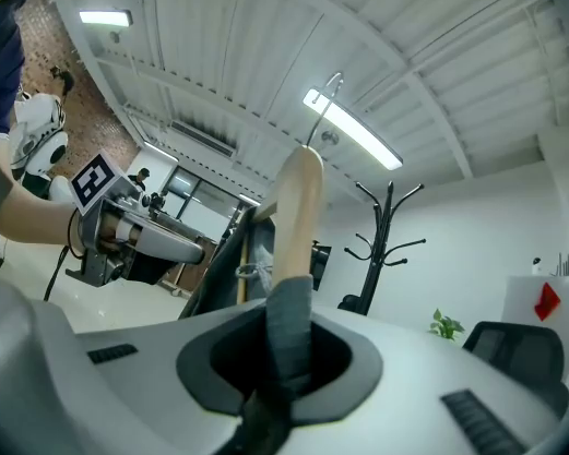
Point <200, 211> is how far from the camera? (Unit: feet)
15.6ft
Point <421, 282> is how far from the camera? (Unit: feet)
4.5ft
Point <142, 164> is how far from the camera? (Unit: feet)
12.5ft
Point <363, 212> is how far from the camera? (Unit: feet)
8.6ft
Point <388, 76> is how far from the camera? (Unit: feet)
3.0ft
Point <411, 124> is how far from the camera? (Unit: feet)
4.0ft
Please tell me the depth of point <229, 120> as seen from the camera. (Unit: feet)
7.4ft
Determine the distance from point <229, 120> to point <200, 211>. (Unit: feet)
10.7ft
